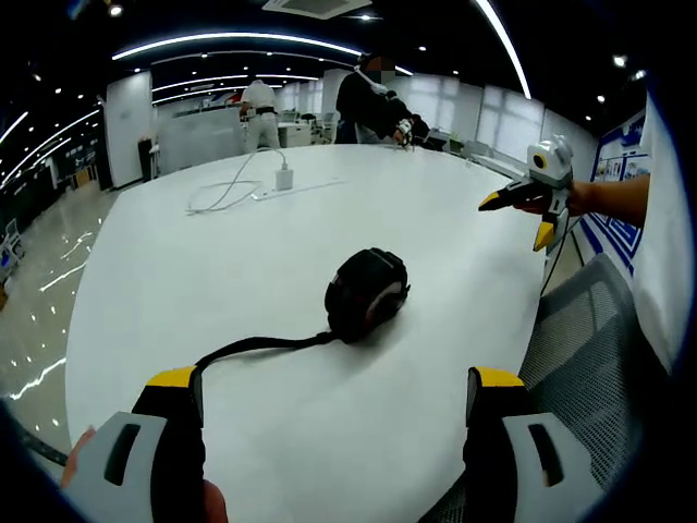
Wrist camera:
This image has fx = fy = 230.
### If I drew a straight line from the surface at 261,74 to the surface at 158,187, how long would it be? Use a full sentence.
distance from the surface at 261,74 to the surface at 158,187 is roughly 245.8 inches

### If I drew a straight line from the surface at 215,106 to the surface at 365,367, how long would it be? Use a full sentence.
distance from the surface at 215,106 to the surface at 365,367 is roughly 282.6 inches

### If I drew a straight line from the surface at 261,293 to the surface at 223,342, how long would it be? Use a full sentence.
distance from the surface at 261,293 to the surface at 223,342 is roughly 3.2 inches

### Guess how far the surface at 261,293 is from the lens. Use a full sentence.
In this image, the depth of the surface at 261,293 is roughly 10.8 inches.

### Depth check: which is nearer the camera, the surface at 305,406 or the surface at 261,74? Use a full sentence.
From the camera's viewpoint, the closer of the surface at 305,406 and the surface at 261,74 is the surface at 305,406.

